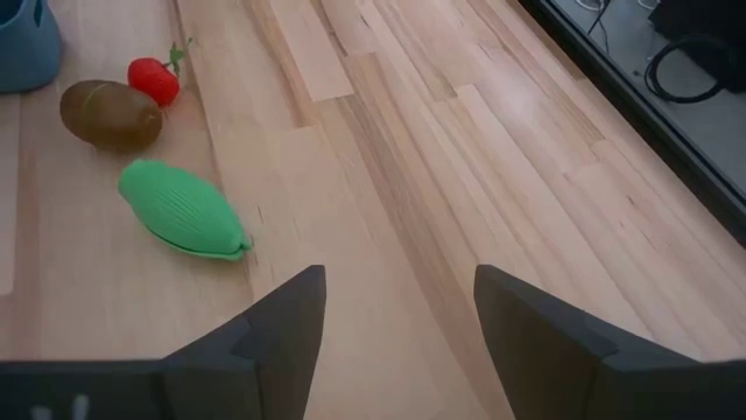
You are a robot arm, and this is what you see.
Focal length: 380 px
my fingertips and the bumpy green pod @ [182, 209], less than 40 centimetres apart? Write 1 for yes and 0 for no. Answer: 1
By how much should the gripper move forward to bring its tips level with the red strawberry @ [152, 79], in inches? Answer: 8.9
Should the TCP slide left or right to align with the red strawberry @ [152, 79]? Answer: left
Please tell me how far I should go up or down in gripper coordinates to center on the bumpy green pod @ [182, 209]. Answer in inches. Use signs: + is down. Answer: 1.0
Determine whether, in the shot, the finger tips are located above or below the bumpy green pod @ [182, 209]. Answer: below
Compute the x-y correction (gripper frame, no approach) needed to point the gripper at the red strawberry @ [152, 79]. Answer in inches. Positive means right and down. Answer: (-7.3, -1.9)
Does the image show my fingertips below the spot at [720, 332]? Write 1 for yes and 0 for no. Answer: 0
